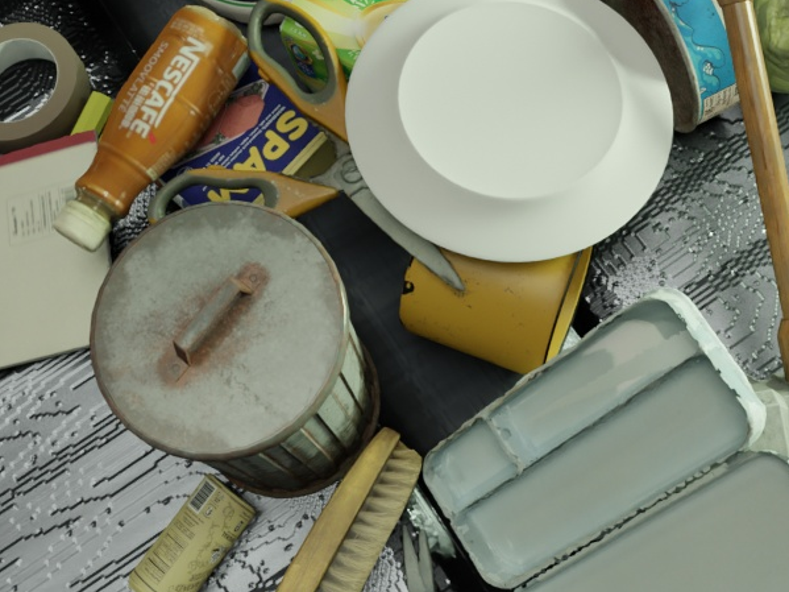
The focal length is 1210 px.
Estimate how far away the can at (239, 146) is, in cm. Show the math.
Endpoints: (280, 92), (173, 210)
Real size ≈ 10.7 cm
Apparent size = sqrt((280 - 173)^2 + (210 - 92)^2) = 159 px
Depth = focal length * real size / apparent size = 1210 * 10.7 / 159 = 81.4 cm
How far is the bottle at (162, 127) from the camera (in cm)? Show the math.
Endpoints: (226, 18), (71, 242)
Real size ≈ 17.2 cm
Apparent size = sqrt((226 - 71)^2 + (242 - 18)^2) = 272 px
Depth = focal length * real size / apparent size = 1210 * 17.2 / 272 = 76.5 cm
